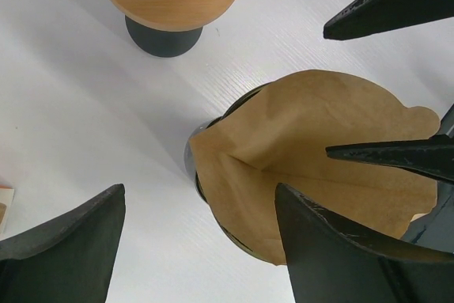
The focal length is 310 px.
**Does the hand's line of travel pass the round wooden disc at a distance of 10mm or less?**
no

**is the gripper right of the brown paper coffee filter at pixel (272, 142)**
no

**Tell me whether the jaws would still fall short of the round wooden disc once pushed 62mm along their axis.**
yes

